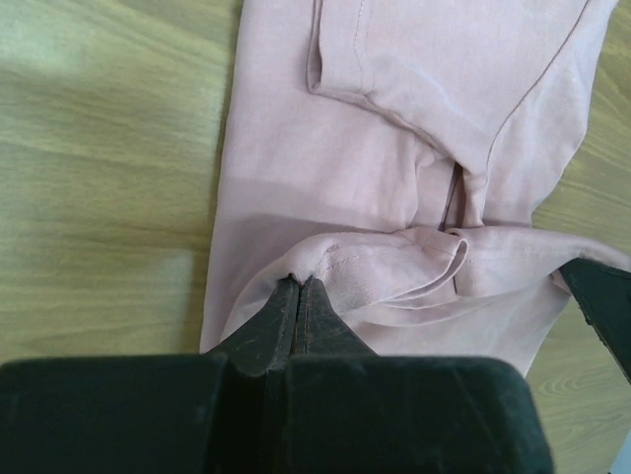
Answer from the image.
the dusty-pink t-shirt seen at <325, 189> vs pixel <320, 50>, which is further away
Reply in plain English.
From the camera's viewpoint, the farther of the dusty-pink t-shirt seen at <325, 189> and pixel <320, 50> is the dusty-pink t-shirt seen at <325, 189>.
